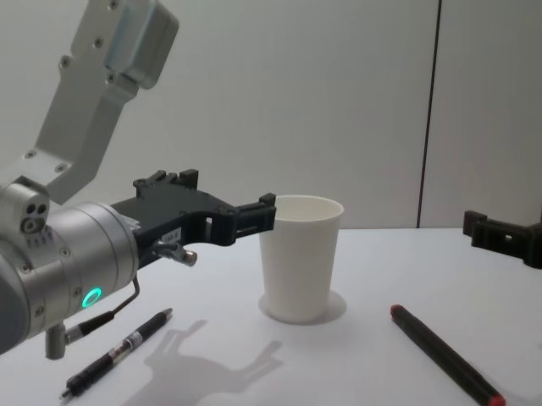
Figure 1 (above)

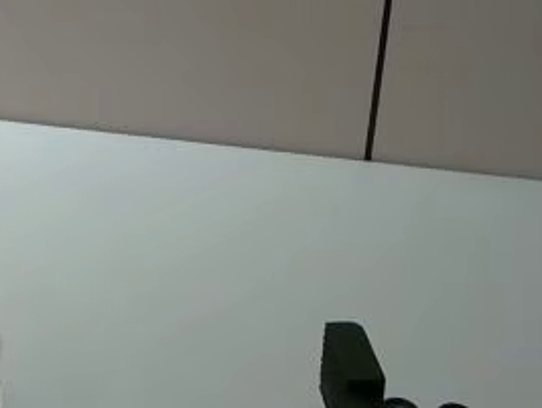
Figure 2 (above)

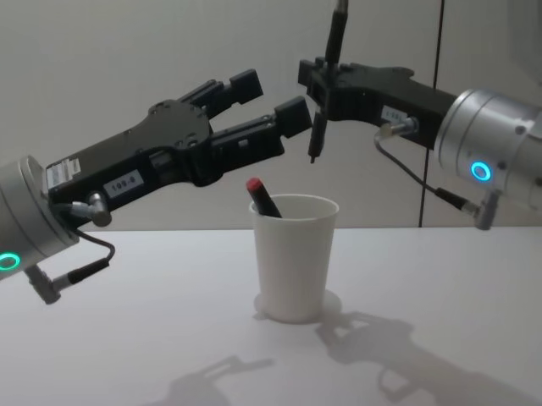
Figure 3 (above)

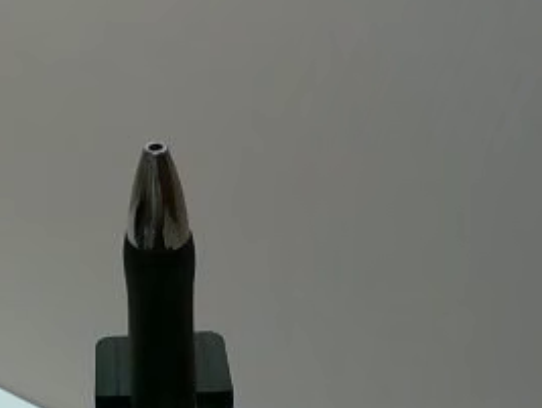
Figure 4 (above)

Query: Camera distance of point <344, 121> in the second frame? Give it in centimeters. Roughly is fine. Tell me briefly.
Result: Roughly 52 cm.
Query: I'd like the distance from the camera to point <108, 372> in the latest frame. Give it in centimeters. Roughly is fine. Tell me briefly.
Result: Somewhere near 14 cm.
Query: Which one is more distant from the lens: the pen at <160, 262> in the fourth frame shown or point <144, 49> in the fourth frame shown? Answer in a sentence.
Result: It would be point <144, 49> in the fourth frame shown.
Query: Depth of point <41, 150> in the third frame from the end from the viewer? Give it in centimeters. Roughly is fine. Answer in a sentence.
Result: The camera is 52 cm from point <41, 150> in the third frame from the end.
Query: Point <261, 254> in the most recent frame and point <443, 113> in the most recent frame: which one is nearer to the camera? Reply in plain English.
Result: Point <443, 113> in the most recent frame, by the look of it.
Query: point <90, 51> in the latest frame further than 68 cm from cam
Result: no
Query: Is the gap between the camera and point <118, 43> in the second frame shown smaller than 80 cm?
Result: yes
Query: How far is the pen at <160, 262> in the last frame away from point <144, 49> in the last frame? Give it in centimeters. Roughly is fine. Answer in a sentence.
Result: I'd say 37 cm.
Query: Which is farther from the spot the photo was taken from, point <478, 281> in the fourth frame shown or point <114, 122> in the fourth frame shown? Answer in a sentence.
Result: That would be point <114, 122> in the fourth frame shown.
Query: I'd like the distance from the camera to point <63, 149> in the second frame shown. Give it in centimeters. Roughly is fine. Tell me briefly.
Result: Looks like 52 cm.
